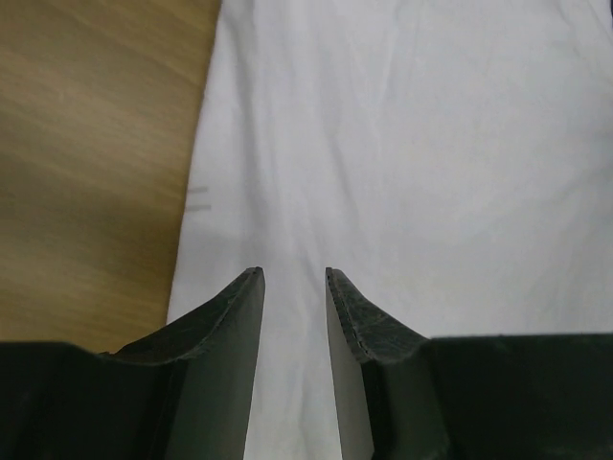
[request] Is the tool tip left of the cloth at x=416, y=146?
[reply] Yes
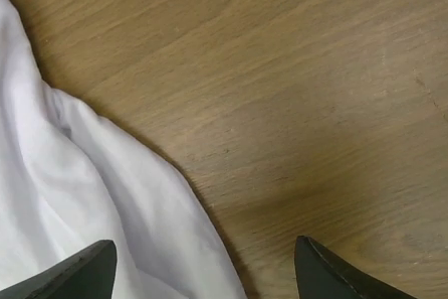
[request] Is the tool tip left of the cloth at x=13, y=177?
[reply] No
